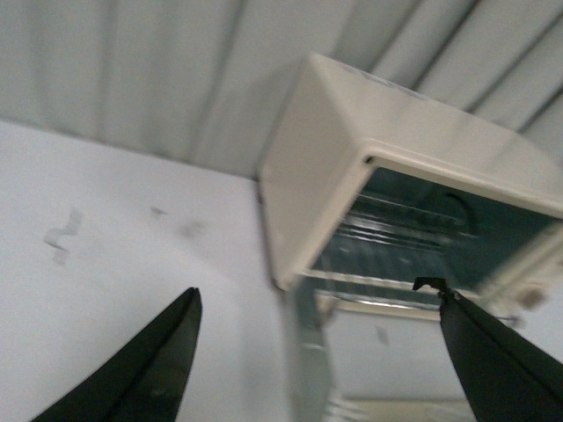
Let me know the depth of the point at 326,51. around 15.9 in
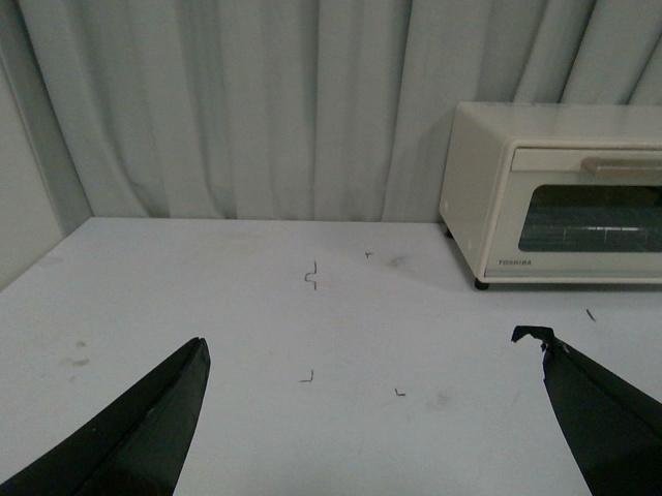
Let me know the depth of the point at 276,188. around 25.4 in
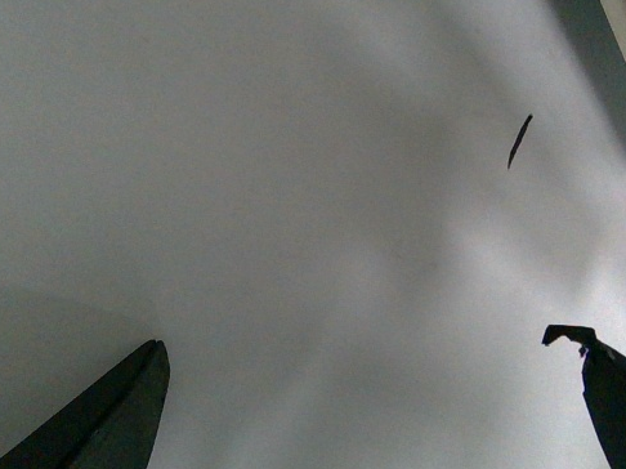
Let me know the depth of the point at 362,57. around 5.0 in
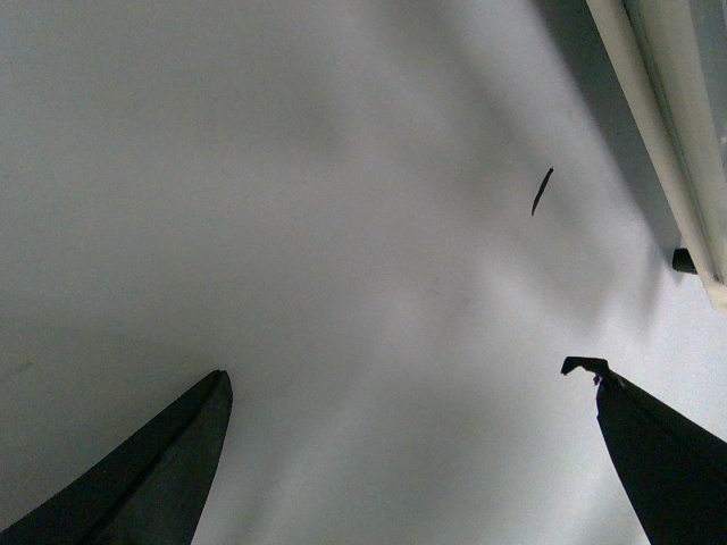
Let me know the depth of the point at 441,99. around 5.4 in
